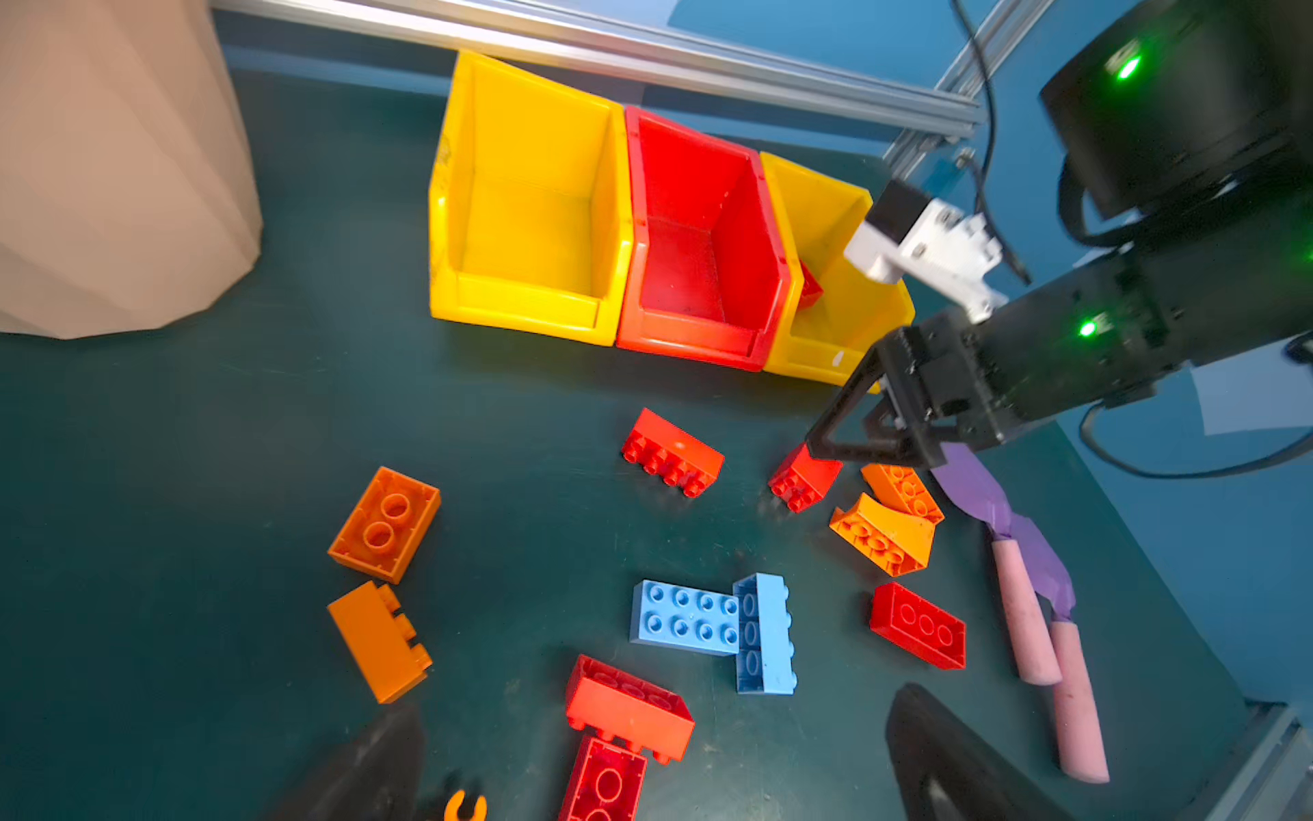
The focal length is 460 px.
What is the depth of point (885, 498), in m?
0.373
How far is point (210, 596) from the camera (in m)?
0.219
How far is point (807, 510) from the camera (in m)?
0.359
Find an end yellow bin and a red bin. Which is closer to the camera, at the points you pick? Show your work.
End yellow bin: pixel (531, 209), depth ≈ 38.0 cm
Red bin: pixel (708, 269), depth ≈ 42.2 cm
Compare the depths: 38.0 < 42.2
Closer to the camera: end yellow bin
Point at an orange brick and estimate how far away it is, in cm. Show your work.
Position in the image: (394, 665)
Edges: (354, 590), (409, 689)
Size in the image = √((409 − 354)² + (689 − 590)²) = 113 px
Actual size ≈ 4.9 cm
Distance from the camera = focal length × actual size ÷ size in the image = 460 × 4.9 ÷ 113 = 19.9 cm
